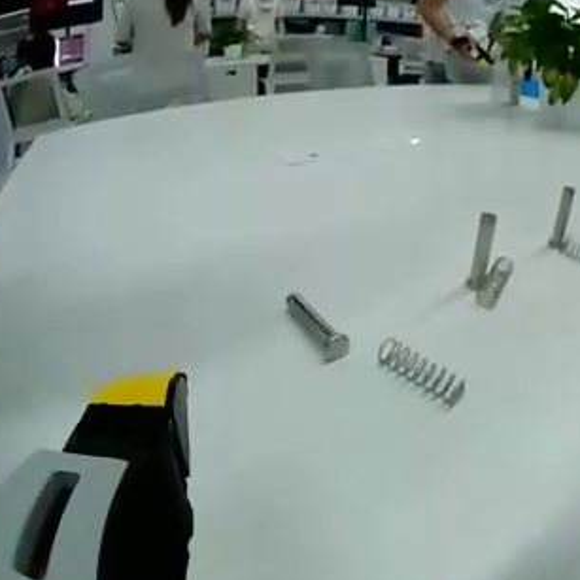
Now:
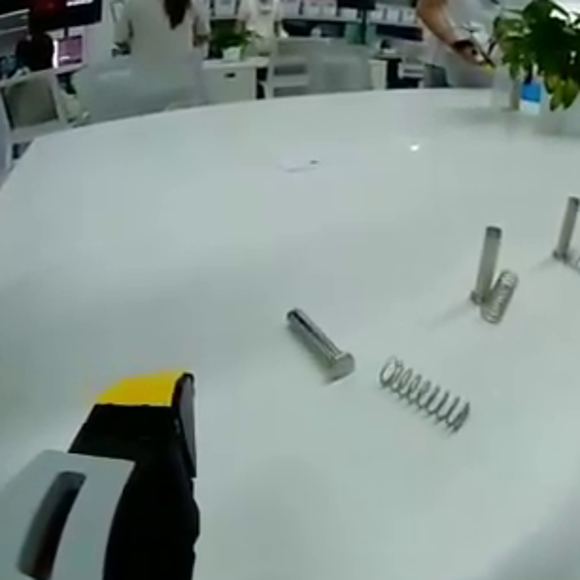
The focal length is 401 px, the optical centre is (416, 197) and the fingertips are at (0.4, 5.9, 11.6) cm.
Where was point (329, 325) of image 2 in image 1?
[325, 309]
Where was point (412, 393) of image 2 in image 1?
[410, 371]
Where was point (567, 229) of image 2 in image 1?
[562, 218]
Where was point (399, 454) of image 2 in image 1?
[396, 431]
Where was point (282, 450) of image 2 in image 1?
[280, 429]
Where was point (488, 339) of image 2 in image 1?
[483, 323]
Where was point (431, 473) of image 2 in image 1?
[427, 449]
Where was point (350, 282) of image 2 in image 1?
[348, 269]
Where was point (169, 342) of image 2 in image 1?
[170, 333]
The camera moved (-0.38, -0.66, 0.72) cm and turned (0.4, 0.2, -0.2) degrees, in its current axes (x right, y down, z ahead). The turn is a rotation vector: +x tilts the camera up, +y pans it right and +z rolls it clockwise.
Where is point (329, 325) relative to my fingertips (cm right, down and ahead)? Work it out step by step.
Match in image 1: (325, 309)
Lens distortion: too large to triangulate
Depth by eye ~ 24.8 cm
Right of the camera ~ -5.7 cm
Down from the camera ~ 8.4 cm
From the fingertips = (right, down, depth) - fingertips = (-5.7, 8.4, 24.8) - (0.4, 5.9, 11.6) = (-6.1, 2.5, 13.2) cm
If I closed now, would that point be between the fingertips? no
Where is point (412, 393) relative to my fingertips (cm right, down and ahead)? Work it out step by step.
Match in image 1: (410, 371)
Lens distortion: too large to triangulate
Depth by eye ~ 20.1 cm
Right of the camera ~ -0.2 cm
Down from the camera ~ 10.8 cm
From the fingertips = (right, down, depth) - fingertips = (-0.2, 10.8, 20.1) - (0.4, 5.9, 11.6) = (-0.6, 4.9, 8.5) cm
If I closed now, would that point be between the fingertips? no
